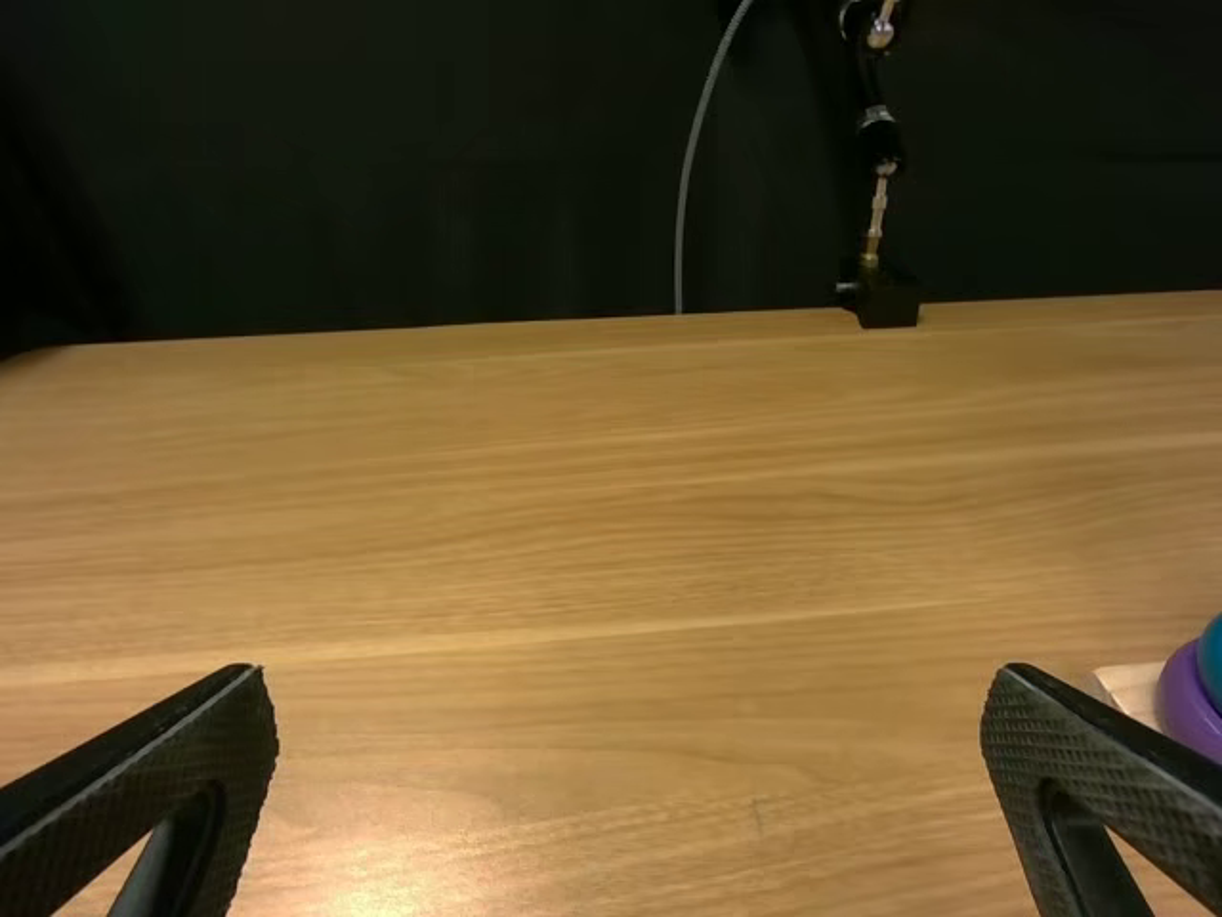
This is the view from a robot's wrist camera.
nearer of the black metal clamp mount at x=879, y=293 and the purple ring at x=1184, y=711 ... the purple ring
